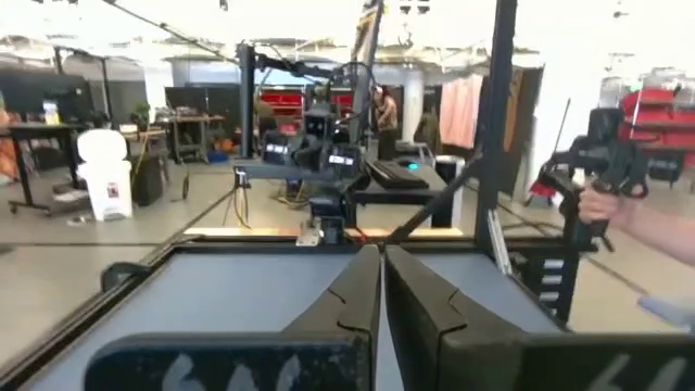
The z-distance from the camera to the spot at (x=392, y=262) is 0.1 meters.
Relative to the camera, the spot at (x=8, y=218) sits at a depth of 3.5 meters.
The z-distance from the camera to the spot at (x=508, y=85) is 0.7 meters.
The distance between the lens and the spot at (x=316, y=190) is 0.8 meters.
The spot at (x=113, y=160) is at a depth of 3.5 meters.
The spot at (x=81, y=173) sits 3.4 meters from the camera.
